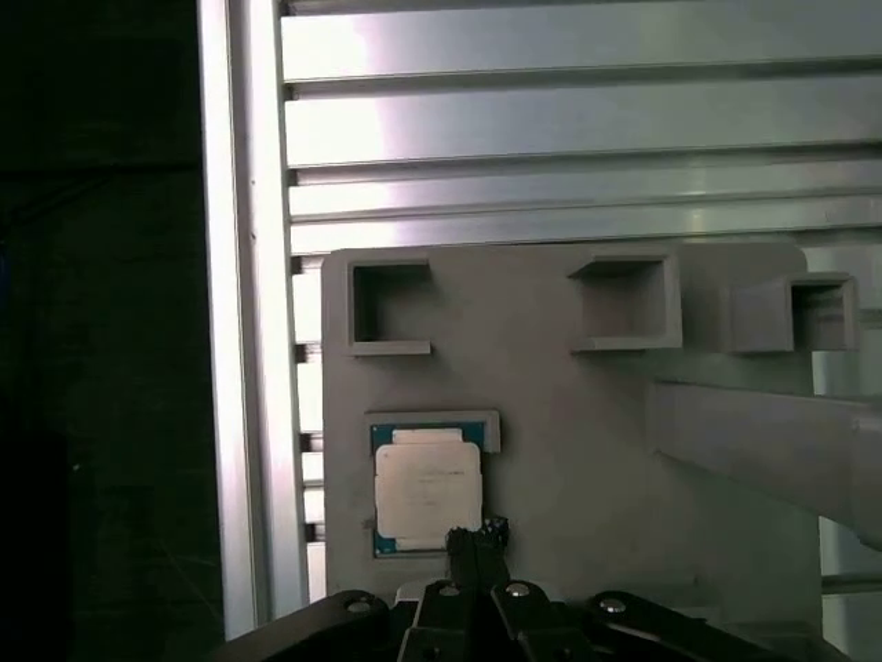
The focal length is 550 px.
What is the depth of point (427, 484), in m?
0.222
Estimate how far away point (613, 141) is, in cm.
25.0
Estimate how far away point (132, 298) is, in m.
1.067
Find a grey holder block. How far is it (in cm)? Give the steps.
Position in the image: (801, 311)
Edge pixels: (789, 276), (791, 351)
Apparent size = sqrt((791 - 789)^2 + (351 - 276)^2) = 75 px
True size: about 2.8 cm
Distance = focal length * true size / apparent size = 550 * 2.8 / 75 = 20.5 cm
